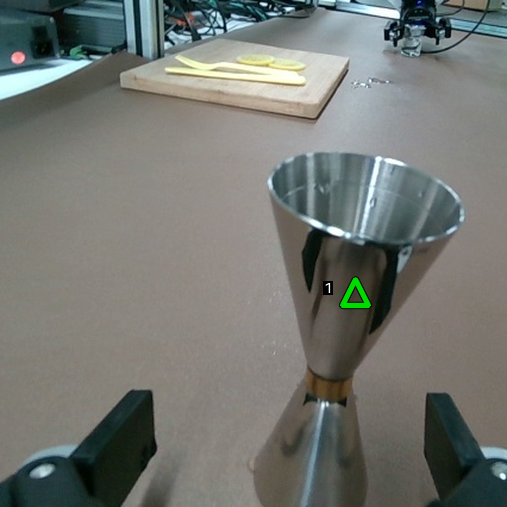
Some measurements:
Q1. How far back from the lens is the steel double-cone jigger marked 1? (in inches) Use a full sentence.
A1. Measured from the camera, the steel double-cone jigger marked 1 is 4.3 inches away.

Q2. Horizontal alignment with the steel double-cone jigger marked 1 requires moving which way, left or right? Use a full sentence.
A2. In the photo, the steel double-cone jigger marked 1 is found to the right of the gripper.

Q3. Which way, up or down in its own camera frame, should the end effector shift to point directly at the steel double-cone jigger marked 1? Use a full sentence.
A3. Pointing the TCP at the steel double-cone jigger marked 1 means moving it in the image up.

